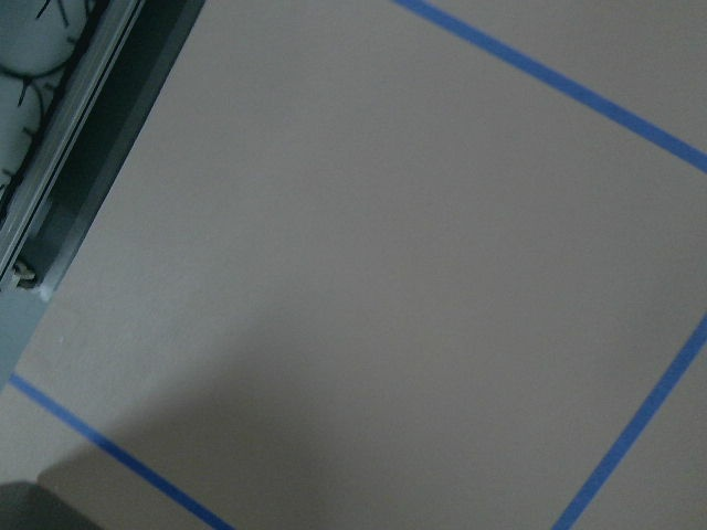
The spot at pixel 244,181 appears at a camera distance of 36.8 cm.
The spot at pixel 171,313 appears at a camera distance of 38.3 cm.
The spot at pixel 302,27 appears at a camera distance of 35.4 cm.
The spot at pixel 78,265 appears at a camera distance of 39.1 cm.
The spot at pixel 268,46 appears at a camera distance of 35.8 cm.
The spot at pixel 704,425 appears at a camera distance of 33.8 cm.
